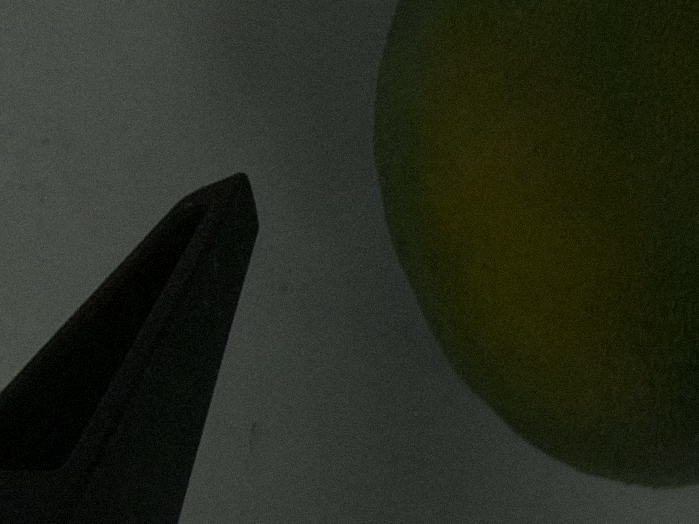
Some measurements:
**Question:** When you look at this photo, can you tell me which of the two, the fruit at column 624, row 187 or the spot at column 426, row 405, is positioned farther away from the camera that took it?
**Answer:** The spot at column 426, row 405

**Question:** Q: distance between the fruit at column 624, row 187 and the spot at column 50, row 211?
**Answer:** Roughly 0.129 meters

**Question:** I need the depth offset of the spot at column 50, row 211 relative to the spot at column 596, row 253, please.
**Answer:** Roughly 0.090 meters

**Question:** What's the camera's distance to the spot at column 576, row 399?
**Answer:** Roughly 0.106 meters

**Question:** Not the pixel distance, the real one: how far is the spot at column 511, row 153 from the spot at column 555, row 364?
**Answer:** Roughly 0.026 meters

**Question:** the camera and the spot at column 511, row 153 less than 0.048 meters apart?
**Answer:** No

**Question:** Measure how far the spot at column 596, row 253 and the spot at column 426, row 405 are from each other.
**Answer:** Roughly 0.089 meters

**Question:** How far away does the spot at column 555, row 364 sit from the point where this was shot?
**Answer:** Roughly 0.105 meters

